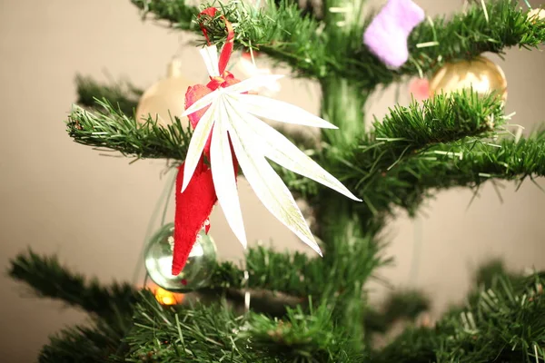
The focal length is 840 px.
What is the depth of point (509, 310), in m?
0.701
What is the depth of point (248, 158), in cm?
60.9
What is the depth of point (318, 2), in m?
0.832
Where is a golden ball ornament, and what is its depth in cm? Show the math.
Location: (470, 77)
Edges: (431, 78), (505, 78)
Size in pixels = 505 - 431 = 74 px
Actual size ≈ 6.2 cm
Distance = focal length * actual size / size in pixels = 840 * 6.2 / 74 = 70.4 cm
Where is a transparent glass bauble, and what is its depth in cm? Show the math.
Location: (191, 269)
Edges: (144, 255), (213, 266)
Size in pixels = sqrt((213 - 144)^2 + (266 - 255)^2) = 70 px
Actual size ≈ 5.7 cm
Distance = focal length * actual size / size in pixels = 840 * 5.7 / 70 = 68.4 cm
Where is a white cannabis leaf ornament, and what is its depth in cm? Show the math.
Location: (253, 149)
Edges: (201, 51), (321, 254)
Size in pixels = sqrt((321 - 201)^2 + (254 - 51)^2) = 236 px
Actual size ≈ 17.1 cm
Distance = focal length * actual size / size in pixels = 840 * 17.1 / 236 = 60.9 cm
